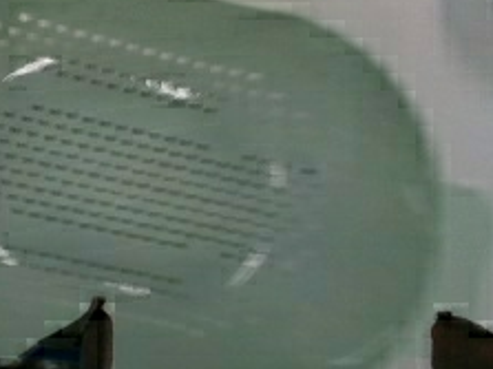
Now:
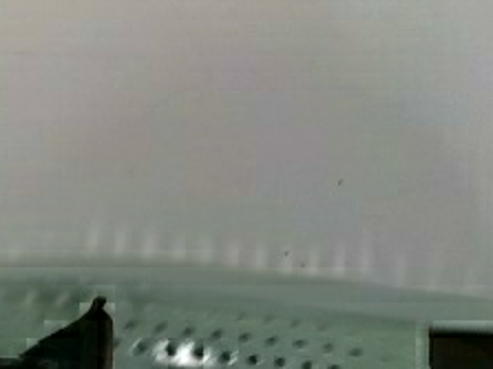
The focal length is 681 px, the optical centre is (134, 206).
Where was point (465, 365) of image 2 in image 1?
moved
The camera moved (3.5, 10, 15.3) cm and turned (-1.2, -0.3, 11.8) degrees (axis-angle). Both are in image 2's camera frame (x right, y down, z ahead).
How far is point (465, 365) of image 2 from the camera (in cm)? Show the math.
Same point in image 1: it moved, so can't triangulate
Estimated depth: about 15.3 cm
